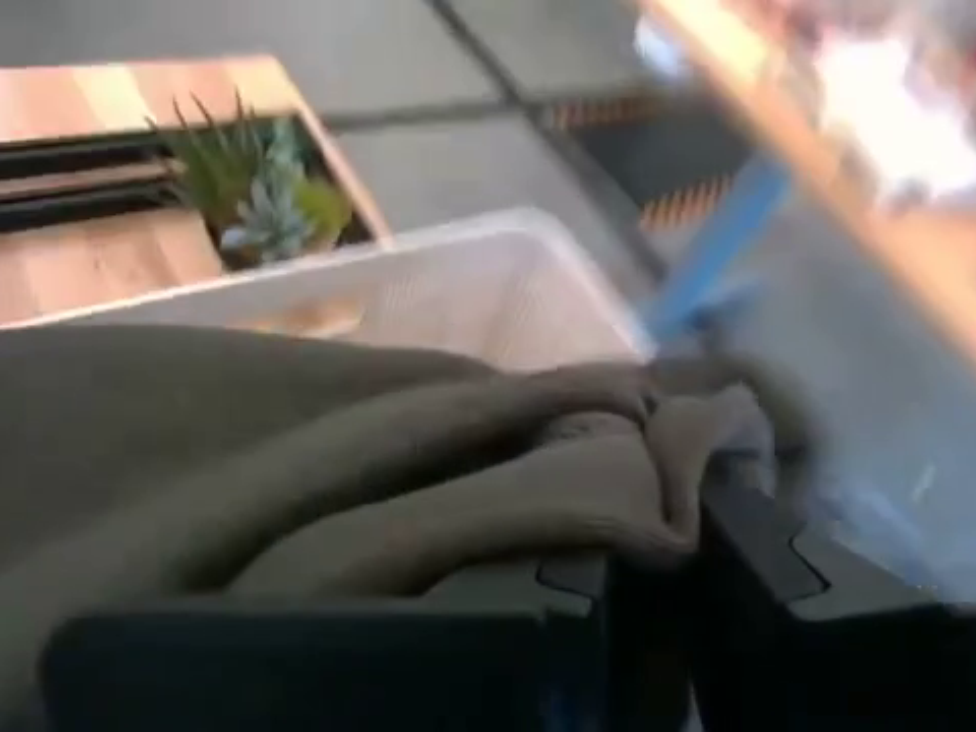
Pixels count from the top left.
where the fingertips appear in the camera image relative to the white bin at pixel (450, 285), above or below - Below.
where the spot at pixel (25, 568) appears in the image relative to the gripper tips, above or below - Below.
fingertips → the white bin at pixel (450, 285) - 288 mm.
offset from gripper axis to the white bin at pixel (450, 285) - Left: 84 mm / down: 32 mm.
